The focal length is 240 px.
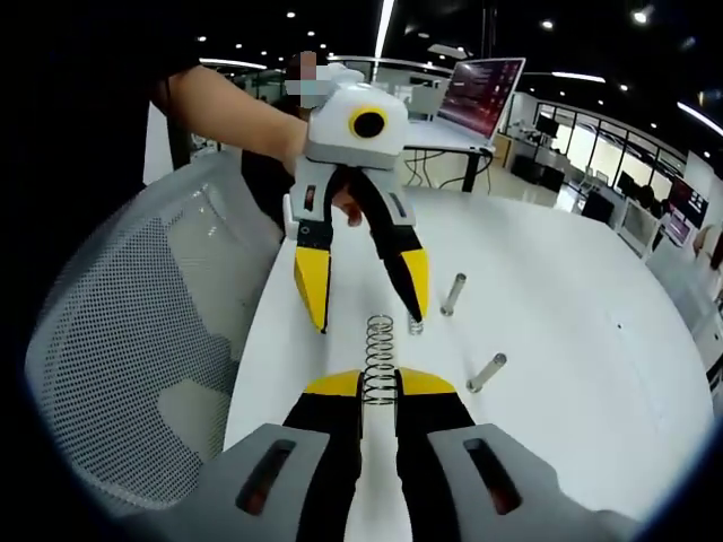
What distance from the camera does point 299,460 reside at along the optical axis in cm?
4.3

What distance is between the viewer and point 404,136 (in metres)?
0.158

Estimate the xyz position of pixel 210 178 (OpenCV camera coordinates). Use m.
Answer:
(-0.197, -0.106, 0.231)

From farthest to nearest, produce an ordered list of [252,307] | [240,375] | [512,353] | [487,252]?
[487,252], [252,307], [512,353], [240,375]

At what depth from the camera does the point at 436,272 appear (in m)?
0.332

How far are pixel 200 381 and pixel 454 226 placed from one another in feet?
1.548

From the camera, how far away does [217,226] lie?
0.241 m

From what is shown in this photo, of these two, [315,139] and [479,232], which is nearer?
[315,139]

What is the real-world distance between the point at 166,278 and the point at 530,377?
0.390 m

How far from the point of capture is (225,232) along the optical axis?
0.830 ft

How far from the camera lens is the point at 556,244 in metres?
0.448

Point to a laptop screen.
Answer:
(485, 93)

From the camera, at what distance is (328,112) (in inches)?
5.38

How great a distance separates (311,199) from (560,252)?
542mm

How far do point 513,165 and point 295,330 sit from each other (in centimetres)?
521.0

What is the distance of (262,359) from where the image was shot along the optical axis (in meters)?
0.206

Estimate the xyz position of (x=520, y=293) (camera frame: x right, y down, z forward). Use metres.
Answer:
(0.224, 0.042, 0.310)

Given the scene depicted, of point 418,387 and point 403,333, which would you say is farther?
point 403,333
